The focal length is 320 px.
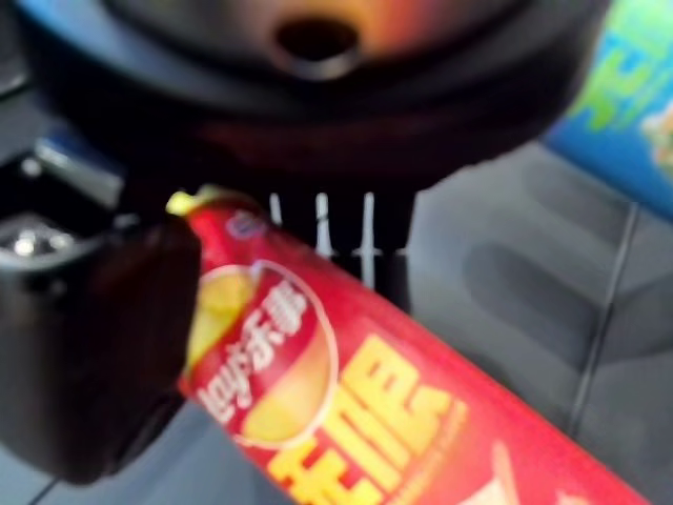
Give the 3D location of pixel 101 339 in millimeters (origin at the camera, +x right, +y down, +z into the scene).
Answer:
(-45, 15, 61)

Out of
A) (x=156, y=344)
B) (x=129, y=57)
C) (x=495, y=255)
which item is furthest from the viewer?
(x=495, y=255)

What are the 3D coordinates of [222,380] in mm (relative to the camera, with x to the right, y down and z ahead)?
(-31, 32, 87)

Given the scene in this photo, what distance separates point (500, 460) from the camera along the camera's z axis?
0.076 m

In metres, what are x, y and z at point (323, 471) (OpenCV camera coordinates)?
(-0.003, 0.053, 0.081)

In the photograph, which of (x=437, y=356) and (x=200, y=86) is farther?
(x=437, y=356)

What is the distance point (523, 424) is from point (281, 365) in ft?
0.209

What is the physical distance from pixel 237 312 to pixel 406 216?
0.066 meters

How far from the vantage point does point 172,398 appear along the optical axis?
3.36 inches

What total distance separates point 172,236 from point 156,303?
0.015 m

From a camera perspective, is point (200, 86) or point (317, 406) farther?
point (317, 406)

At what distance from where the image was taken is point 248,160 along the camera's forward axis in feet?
0.204

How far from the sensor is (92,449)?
0.228 feet

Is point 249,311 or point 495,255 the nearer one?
point 249,311

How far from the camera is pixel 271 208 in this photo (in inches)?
4.21

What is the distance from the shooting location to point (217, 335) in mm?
88

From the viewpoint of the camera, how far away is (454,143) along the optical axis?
0.061 meters

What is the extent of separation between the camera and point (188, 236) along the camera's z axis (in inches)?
2.78

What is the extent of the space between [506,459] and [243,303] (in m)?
0.077

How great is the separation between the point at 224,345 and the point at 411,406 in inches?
2.06

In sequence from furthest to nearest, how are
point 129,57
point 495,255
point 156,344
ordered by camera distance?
1. point 495,255
2. point 156,344
3. point 129,57

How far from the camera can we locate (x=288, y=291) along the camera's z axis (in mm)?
88
